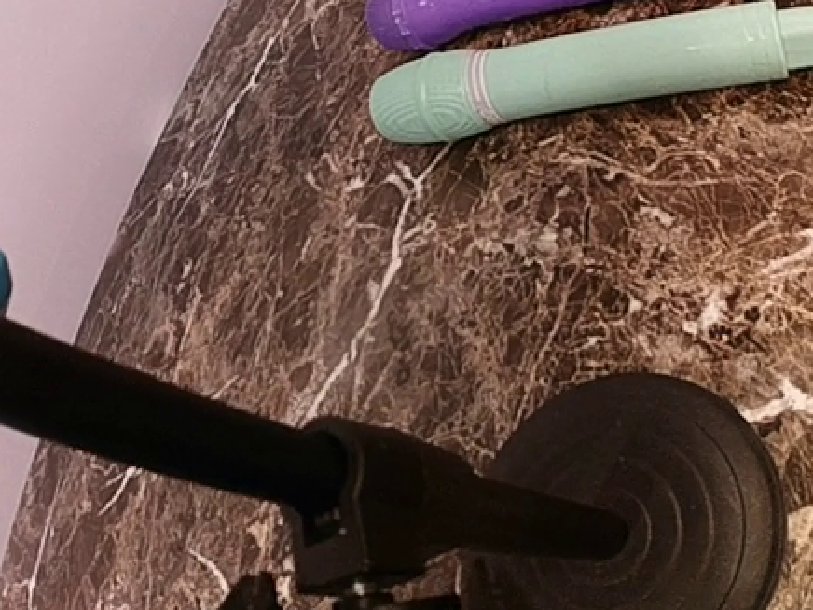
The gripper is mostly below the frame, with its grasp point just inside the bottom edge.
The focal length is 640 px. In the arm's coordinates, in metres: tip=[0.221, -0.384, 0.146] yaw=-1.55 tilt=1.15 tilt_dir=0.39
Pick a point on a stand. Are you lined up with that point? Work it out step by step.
Stand: at (620, 536)
Where the gripper would land, going straight down: (373, 598)
Gap right in the image ~ 0.007 m
Gap up in the image ~ 0.019 m
Image right, in the arm's axes = (cos(yaw), sin(yaw)) = (cos(-1.55), sin(-1.55)) = (0.021, -1.000)
Image up, in the arm's axes = (-sin(yaw), cos(yaw)) = (1.000, 0.021)
Move = gap right * image right + gap up * image up = 0.007 * (0.021, -1.000) + 0.019 * (1.000, 0.021) = (0.019, -0.007) m
New position = tip + move = (0.221, -0.384) + (0.019, -0.007) = (0.240, -0.391) m
Distance to move = sqrt(0.019**2 + (-0.007)**2) = 0.02025 m
Lined up (within 0.02 m)? 0.02025 >= 0.02, so no
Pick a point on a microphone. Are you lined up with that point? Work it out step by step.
Microphone: at (444, 97)
Where the gripper would land, going straight down: (373, 598)
Gap right in the image ~ -0.027 m (measured parallel to the ground, though from here the point appears right of the landing spot)
Gap up in the image ~ 0.216 m
Image right, in the arm's axes = (cos(yaw), sin(yaw)) = (cos(-1.55), sin(-1.55)) = (0.021, -1.000)
Image up, in the arm's axes = (-sin(yaw), cos(yaw)) = (1.000, 0.021)
Move = gap right * image right + gap up * image up = -0.027 * (0.021, -1.000) + 0.216 * (1.000, 0.021) = (0.215, 0.032) m
New position = tip + move = (0.221, -0.384) + (0.215, 0.032) = (0.436, -0.352) m
Distance to move = sqrt(0.215**2 + 0.032**2) = 0.217 m
Lined up (within 0.02 m)? 0.217 >= 0.02, so no
